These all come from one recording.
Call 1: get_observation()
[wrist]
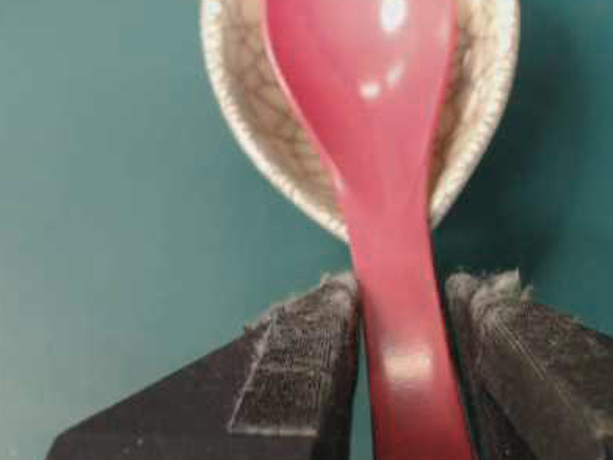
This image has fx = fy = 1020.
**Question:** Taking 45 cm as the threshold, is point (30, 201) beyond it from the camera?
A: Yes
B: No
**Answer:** B

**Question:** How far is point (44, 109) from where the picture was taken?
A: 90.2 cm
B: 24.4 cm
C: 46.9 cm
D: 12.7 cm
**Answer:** B

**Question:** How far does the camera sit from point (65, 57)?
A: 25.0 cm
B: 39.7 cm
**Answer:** A

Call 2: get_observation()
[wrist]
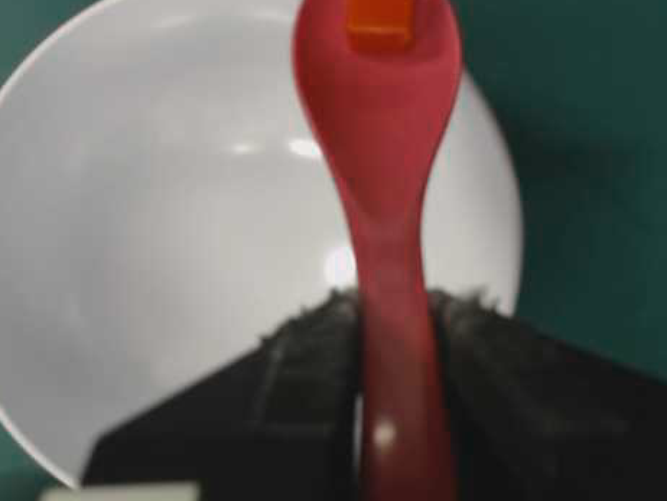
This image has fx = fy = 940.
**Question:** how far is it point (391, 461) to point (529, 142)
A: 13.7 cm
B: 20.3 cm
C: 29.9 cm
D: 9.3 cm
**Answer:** B

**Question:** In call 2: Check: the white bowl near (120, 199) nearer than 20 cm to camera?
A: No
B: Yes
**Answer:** A

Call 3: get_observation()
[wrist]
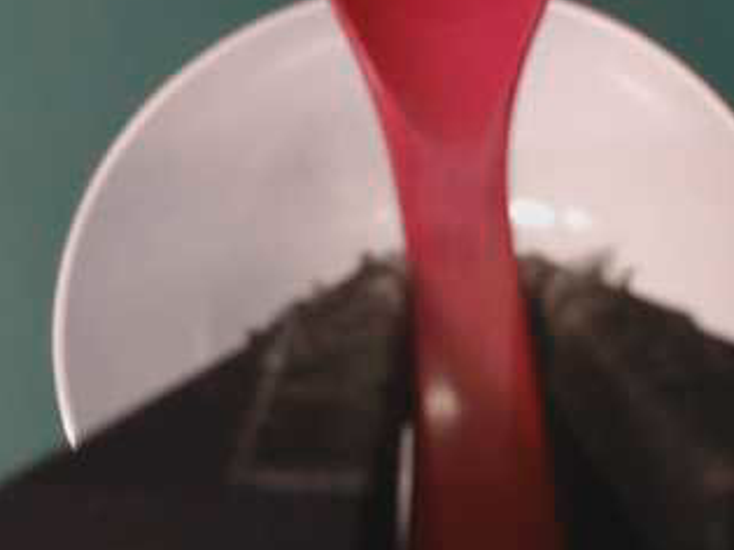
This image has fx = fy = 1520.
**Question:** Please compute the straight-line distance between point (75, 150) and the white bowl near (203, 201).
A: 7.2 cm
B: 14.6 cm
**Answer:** A

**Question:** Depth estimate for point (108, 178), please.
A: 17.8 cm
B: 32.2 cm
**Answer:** B

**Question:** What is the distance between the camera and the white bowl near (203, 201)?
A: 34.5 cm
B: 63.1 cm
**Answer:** A

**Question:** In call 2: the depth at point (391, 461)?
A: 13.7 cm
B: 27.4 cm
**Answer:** A

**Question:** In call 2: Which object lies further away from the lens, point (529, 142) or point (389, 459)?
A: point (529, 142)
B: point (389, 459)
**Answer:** A

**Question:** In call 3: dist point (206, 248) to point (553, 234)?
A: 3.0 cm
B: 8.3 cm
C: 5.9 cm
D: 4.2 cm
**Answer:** B

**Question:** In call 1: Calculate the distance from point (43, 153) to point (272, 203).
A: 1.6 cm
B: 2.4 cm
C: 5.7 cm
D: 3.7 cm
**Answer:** C

